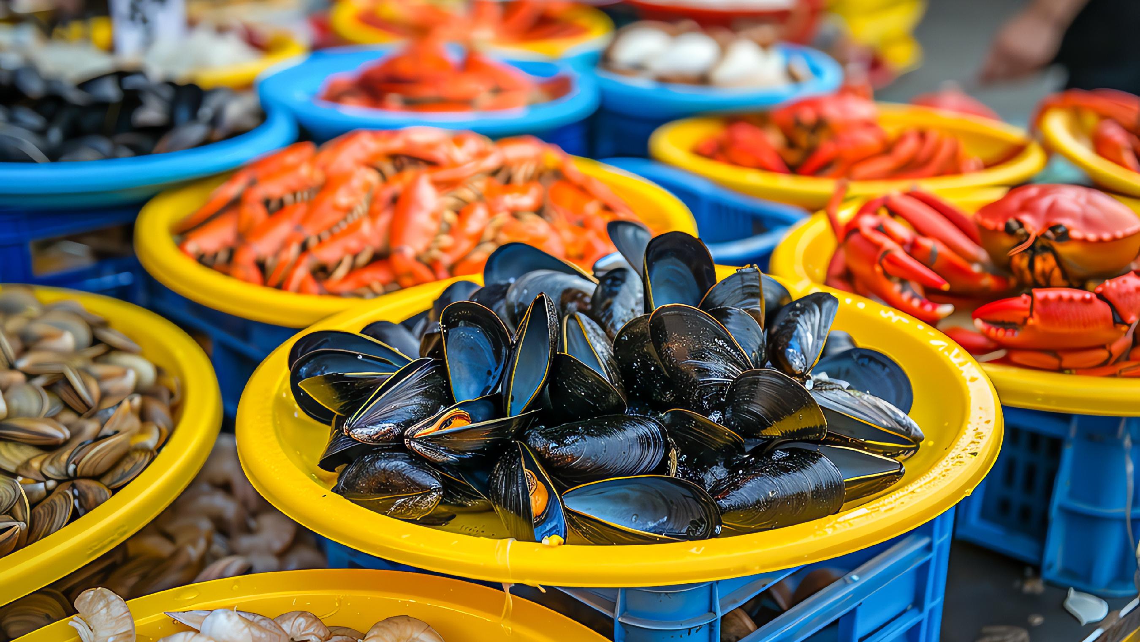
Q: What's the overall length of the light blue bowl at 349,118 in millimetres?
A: 340 mm
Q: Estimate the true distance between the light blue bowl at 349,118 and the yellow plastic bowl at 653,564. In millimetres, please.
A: 715 mm
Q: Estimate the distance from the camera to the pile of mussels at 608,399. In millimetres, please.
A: 642 mm
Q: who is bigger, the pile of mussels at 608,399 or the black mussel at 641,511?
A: the pile of mussels
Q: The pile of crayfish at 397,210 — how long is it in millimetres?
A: 356 mm
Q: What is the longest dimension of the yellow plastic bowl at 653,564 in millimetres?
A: 379 mm
